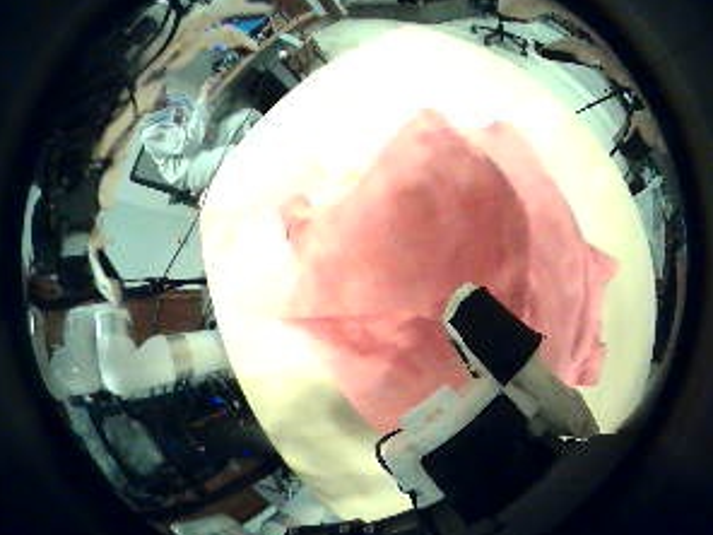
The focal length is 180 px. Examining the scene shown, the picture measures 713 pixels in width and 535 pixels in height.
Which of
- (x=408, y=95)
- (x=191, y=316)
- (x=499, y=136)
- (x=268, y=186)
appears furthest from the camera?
(x=191, y=316)

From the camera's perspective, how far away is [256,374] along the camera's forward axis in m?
0.263

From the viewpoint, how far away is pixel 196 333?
0.951 feet

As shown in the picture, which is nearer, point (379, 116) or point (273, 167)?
point (379, 116)

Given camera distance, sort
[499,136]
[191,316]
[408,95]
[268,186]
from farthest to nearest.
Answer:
[191,316]
[268,186]
[408,95]
[499,136]

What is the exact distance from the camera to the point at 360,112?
218mm

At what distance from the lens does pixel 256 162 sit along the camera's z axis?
301mm

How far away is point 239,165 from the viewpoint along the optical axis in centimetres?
32.8

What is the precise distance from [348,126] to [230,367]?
53.6cm

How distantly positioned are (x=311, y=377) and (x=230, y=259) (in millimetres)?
259

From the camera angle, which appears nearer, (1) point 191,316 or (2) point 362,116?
(2) point 362,116

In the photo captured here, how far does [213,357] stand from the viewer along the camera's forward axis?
287mm

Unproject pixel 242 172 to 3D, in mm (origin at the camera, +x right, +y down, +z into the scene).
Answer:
(-248, -204, 319)

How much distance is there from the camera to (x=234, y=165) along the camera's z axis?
338 millimetres

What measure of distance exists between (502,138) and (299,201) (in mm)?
215

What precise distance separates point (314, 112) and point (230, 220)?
26.8 centimetres

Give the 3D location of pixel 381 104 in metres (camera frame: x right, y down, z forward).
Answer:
(0.038, -0.237, 0.204)

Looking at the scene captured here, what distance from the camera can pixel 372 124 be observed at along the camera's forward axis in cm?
20.8

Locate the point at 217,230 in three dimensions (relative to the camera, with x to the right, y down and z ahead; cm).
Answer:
(-30.7, -8.0, 33.5)

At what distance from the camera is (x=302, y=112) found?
0.266m

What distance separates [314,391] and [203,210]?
51.3 cm

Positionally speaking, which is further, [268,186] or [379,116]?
[268,186]

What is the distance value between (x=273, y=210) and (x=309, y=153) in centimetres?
10.8
